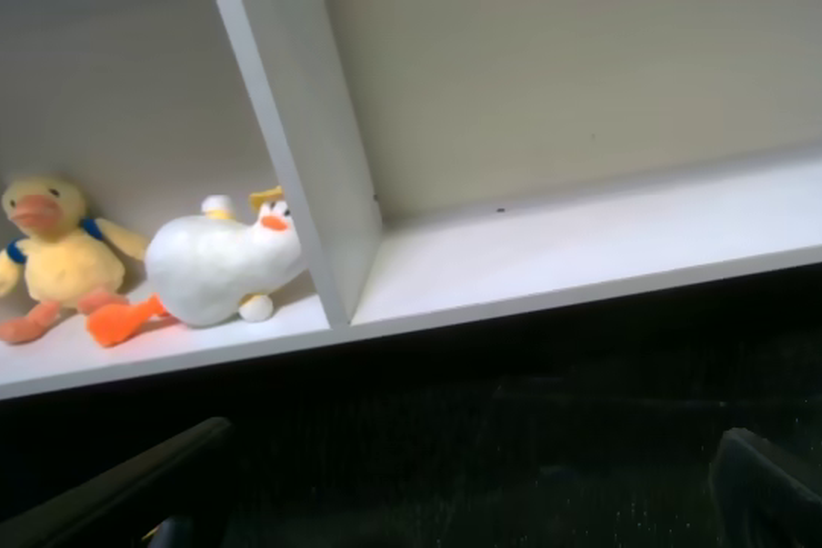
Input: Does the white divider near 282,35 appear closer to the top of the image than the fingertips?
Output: yes
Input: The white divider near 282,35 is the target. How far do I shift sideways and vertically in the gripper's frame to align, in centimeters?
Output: 11.6 cm left; 6.2 cm up
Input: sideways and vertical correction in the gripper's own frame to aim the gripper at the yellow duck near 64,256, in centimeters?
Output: 32.8 cm left; 9.4 cm down
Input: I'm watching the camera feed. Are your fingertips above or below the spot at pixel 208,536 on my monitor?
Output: above
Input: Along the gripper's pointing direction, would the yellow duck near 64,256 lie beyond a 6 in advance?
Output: yes
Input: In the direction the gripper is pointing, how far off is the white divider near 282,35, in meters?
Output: ~0.241 m
